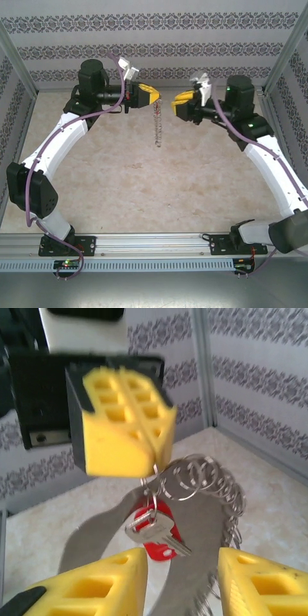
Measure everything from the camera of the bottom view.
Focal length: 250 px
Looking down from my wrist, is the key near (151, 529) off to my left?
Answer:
yes
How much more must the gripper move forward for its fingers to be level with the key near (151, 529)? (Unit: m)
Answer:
~0.038 m
